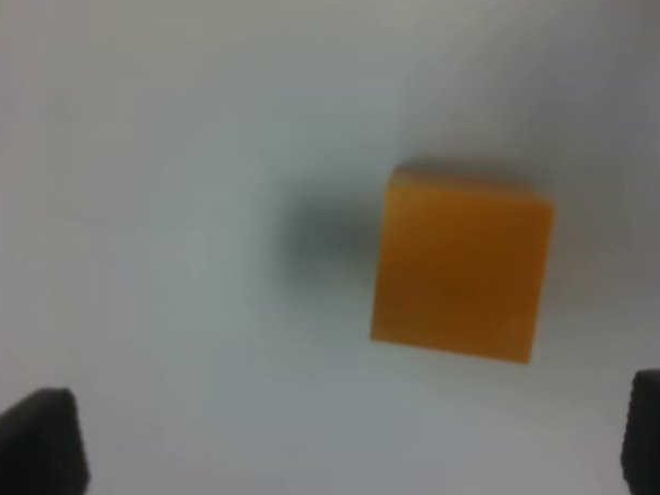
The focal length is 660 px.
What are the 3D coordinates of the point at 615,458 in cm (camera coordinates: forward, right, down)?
(19.1, 8.1, 6.0)

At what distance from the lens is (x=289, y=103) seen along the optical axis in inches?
7.24

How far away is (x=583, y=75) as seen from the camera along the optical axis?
17.7 cm

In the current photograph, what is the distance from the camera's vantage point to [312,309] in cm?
19.3

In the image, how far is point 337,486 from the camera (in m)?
0.200

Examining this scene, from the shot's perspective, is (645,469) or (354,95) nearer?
(645,469)

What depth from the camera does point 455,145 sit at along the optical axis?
0.183m

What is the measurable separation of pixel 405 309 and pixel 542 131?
0.063 m

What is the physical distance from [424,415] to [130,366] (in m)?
0.089

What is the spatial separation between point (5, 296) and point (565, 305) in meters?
0.166

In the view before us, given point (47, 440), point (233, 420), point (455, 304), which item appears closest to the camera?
point (47, 440)

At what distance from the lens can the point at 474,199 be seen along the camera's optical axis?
0.519 ft

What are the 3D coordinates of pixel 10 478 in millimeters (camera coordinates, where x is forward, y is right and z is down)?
(96, -46, 33)

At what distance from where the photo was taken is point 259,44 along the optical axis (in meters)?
0.183

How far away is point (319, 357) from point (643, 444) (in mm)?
100

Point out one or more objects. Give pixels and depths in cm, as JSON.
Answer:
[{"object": "orange cube", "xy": [458, 268], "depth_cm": 16.0}]

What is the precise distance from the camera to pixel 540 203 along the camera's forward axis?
0.515 feet

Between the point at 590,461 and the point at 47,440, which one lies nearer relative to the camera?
the point at 47,440
